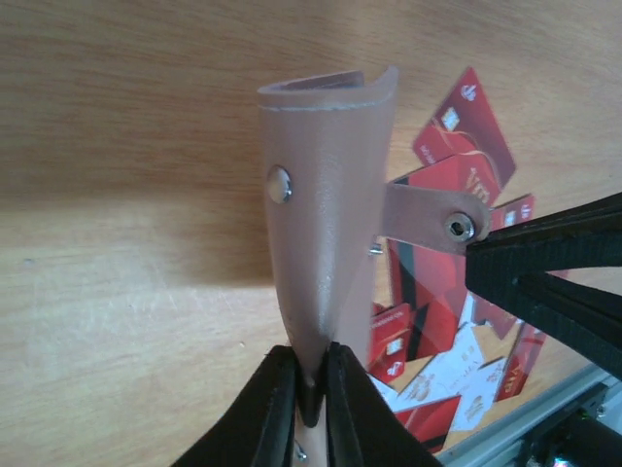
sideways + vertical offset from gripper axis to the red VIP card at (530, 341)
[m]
The alignment correction needed for the red VIP card at (530, 341) in the gripper's own frame is 0.196 m right and 0.165 m down.
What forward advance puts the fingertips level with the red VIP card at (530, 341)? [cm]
Measured along the approach axis, the fingertips are short of the red VIP card at (530, 341) by 19.4 cm.
